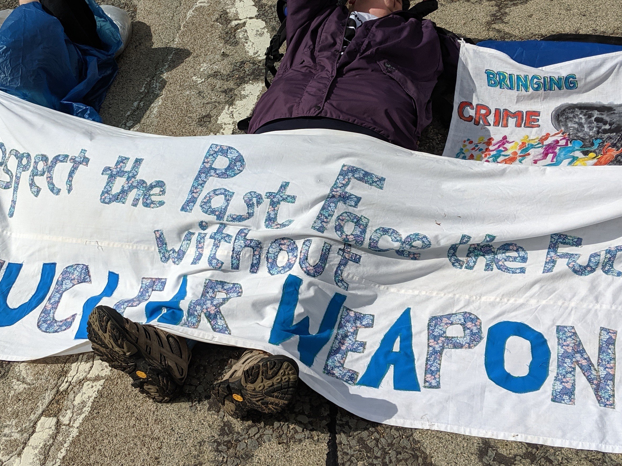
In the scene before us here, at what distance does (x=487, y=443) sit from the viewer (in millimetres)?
2319

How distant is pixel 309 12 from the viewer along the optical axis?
335 centimetres

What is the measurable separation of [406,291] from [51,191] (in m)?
1.47

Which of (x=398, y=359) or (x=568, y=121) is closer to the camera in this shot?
(x=398, y=359)

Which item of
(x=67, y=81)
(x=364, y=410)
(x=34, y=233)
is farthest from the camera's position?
(x=67, y=81)

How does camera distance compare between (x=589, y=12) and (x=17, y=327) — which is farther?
(x=589, y=12)

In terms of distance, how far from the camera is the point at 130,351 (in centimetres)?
225

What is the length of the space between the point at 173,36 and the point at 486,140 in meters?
2.12

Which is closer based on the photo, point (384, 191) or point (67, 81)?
point (384, 191)

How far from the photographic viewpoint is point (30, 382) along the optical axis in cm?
258

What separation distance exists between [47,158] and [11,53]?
2.86 ft

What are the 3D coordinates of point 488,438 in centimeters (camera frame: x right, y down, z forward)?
(55, 64, 232)

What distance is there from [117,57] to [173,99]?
0.62 meters

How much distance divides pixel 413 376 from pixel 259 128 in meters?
1.20

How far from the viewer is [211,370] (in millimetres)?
2533

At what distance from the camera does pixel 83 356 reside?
8.67 ft

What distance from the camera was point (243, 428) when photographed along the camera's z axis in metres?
2.39

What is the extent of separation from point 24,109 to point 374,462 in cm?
210

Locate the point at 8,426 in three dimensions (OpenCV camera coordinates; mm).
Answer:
(-1062, 678, 2465)

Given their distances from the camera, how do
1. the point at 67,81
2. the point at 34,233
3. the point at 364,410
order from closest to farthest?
the point at 364,410
the point at 34,233
the point at 67,81

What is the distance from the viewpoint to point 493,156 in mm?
3134

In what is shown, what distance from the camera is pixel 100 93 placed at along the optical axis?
3861 millimetres

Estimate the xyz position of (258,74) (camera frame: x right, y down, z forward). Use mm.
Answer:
(-294, -885, 3873)
